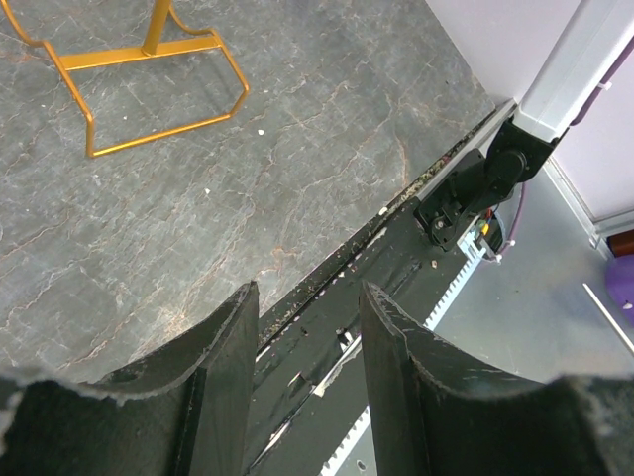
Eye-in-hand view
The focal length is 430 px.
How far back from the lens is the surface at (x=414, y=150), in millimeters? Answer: 591 mm
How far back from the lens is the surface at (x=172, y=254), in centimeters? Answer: 37.0 cm
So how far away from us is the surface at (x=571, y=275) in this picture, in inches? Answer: 27.7 in
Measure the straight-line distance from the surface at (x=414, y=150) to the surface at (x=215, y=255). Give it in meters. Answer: 0.332 m
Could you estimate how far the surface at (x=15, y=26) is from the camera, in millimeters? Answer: 355 mm
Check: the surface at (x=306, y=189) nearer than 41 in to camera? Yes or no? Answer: yes
